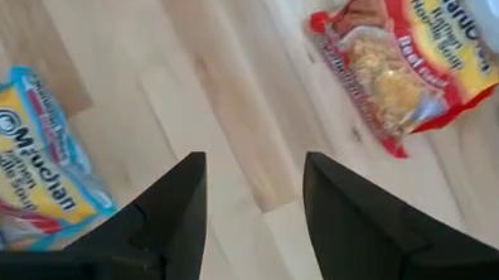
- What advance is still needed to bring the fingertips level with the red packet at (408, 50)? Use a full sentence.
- In the gripper's forward direction, the gap from the tips to the red packet at (408, 50) measures 21.3 cm.
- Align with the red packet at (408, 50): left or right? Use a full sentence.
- In the photo, the red packet at (408, 50) is found to the right of the gripper.
